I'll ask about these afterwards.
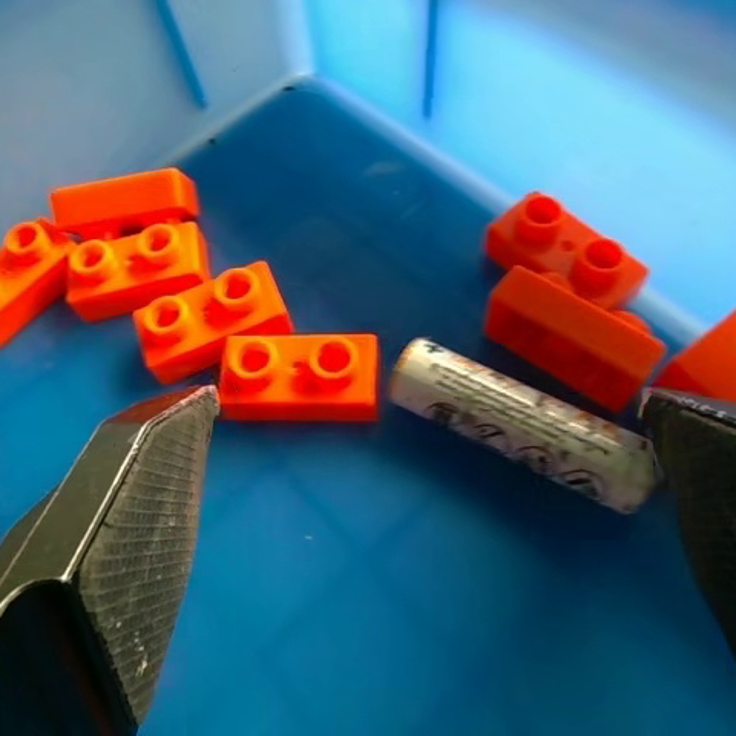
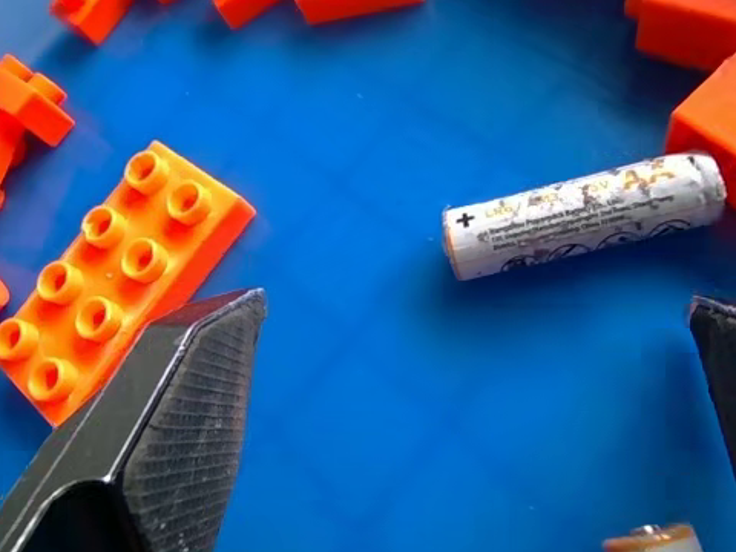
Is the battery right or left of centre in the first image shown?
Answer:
right
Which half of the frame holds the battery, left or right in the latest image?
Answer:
right
